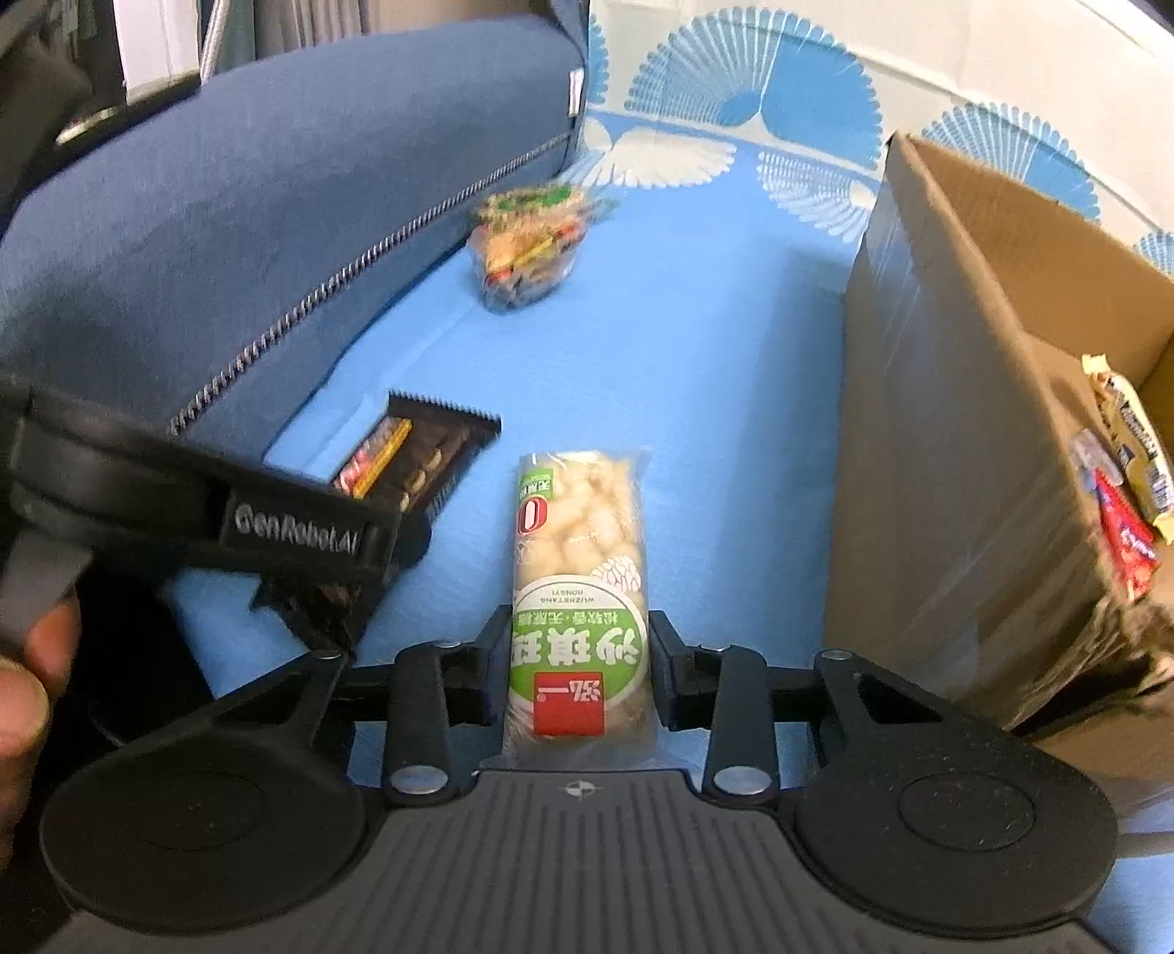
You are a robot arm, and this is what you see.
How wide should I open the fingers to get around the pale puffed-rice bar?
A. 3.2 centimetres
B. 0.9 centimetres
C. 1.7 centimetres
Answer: A. 3.2 centimetres
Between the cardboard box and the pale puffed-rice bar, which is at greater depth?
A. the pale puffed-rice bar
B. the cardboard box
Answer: A. the pale puffed-rice bar
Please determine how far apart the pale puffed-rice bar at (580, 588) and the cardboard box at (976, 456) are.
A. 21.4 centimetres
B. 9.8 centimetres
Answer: B. 9.8 centimetres
